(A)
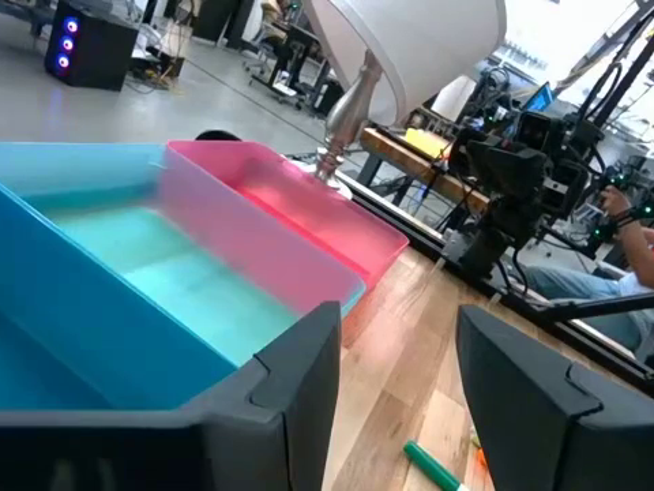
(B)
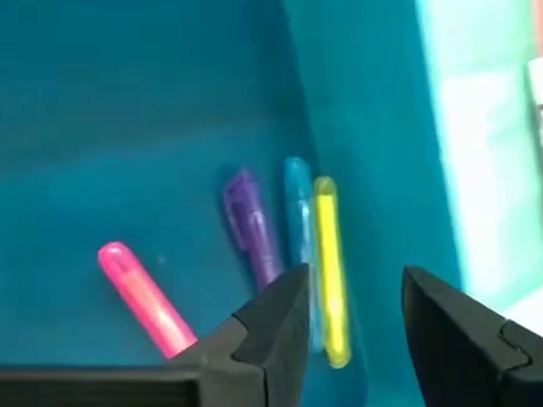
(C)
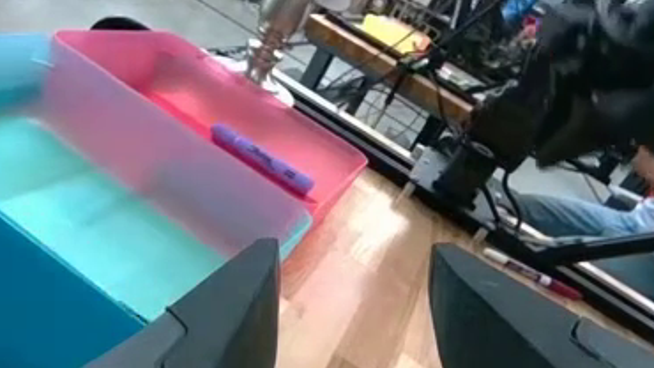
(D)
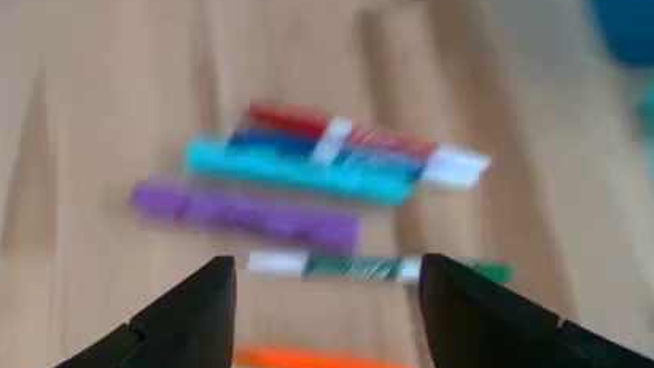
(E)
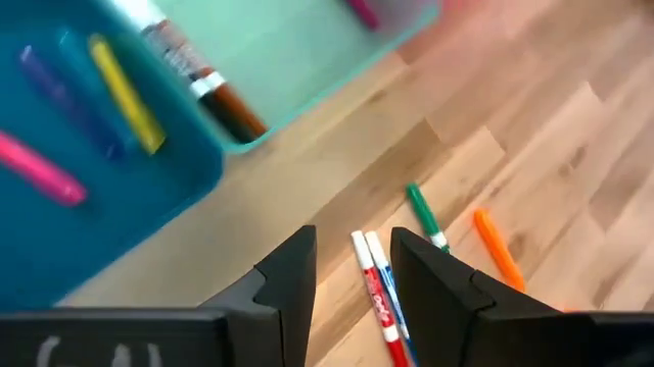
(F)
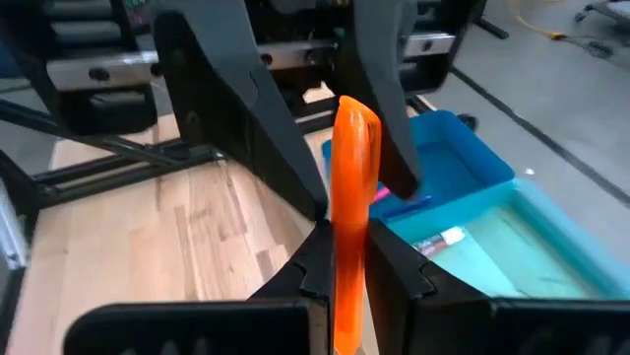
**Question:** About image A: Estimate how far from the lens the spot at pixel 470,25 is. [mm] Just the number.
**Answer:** 551

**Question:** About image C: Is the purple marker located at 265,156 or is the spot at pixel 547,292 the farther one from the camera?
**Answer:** spot at pixel 547,292

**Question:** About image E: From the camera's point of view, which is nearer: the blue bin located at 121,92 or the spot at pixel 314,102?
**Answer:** blue bin located at 121,92

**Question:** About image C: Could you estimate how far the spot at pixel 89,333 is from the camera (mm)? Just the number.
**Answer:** 231

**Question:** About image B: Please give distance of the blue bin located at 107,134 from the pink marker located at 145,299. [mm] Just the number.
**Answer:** 61

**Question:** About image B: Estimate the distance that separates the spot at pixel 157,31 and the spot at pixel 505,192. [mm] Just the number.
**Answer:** 218

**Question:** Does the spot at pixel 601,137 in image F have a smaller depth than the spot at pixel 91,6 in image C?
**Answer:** yes

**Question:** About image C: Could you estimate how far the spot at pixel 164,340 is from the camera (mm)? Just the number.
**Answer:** 66

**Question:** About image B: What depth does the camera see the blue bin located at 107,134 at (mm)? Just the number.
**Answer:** 157

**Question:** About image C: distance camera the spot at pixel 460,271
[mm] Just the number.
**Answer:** 93

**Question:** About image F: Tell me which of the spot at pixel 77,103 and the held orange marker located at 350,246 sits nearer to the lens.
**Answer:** held orange marker located at 350,246

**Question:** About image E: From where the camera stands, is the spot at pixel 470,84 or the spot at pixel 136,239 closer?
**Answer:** spot at pixel 136,239

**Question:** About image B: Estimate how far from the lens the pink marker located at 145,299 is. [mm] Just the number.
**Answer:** 152

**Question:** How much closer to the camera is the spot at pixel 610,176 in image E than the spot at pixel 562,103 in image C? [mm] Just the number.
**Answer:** 166

